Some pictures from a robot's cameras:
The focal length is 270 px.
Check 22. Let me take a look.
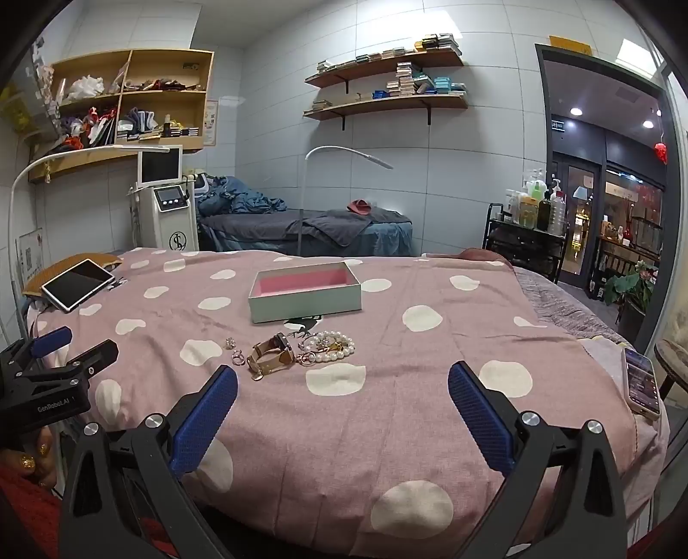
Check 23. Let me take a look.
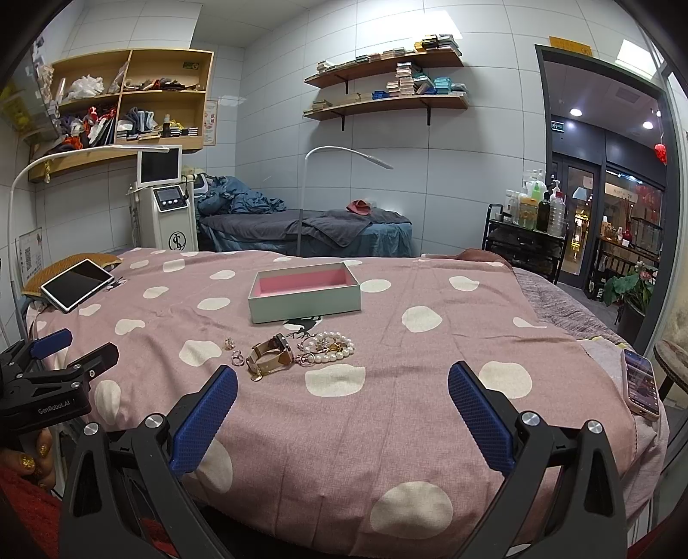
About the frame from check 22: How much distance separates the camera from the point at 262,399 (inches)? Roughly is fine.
10 in
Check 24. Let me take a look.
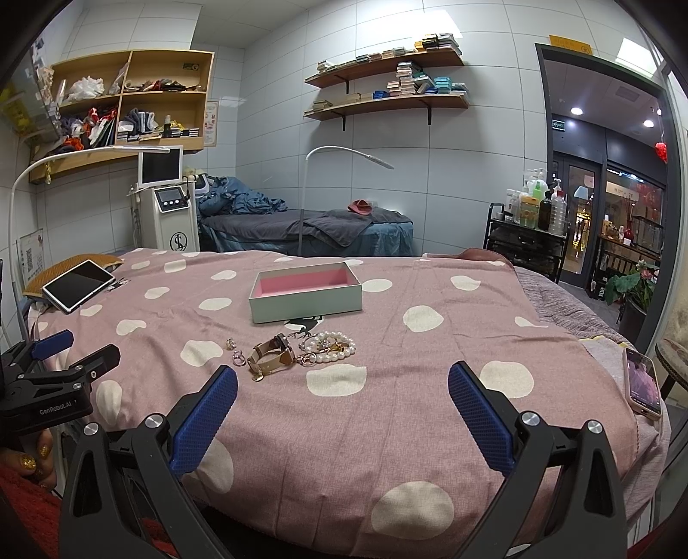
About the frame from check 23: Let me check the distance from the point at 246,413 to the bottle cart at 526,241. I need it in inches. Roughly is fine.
41 in
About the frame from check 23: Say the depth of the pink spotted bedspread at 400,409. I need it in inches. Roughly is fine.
9 in
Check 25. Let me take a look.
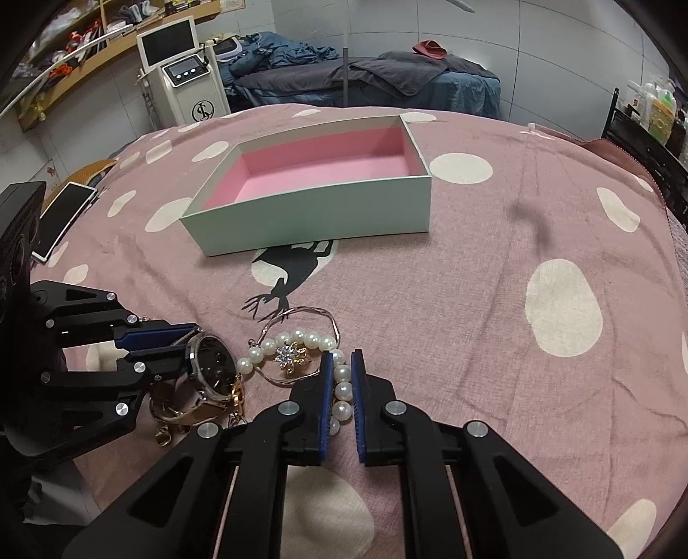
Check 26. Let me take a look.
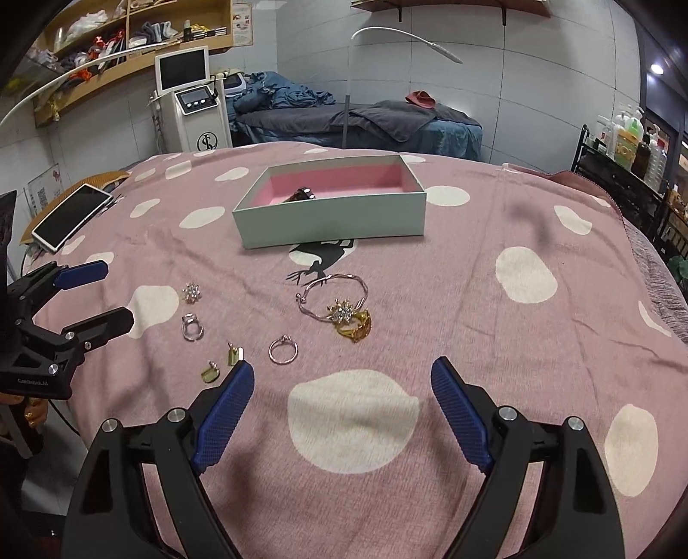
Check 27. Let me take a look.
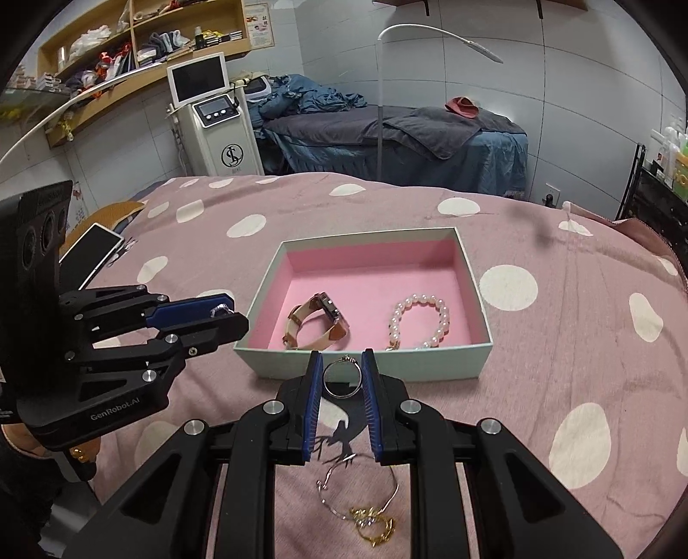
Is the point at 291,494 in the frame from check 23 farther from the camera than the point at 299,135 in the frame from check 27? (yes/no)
No
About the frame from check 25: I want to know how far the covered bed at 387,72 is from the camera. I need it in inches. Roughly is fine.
24 in
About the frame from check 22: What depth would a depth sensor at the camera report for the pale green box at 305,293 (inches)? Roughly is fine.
18 in
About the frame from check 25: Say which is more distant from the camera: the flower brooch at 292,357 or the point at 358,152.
The point at 358,152
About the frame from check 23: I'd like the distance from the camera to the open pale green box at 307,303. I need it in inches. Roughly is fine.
18 in
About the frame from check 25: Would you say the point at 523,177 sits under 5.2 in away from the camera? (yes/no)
No
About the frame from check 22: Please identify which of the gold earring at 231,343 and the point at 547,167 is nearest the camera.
The gold earring at 231,343
